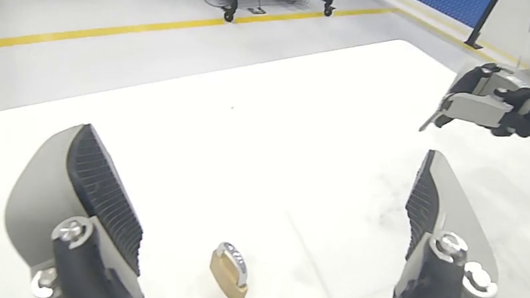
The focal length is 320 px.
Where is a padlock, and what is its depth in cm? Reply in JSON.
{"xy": [229, 275], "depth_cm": 27.1}
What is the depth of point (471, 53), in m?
2.745
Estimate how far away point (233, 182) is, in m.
0.378
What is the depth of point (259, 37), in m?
2.228
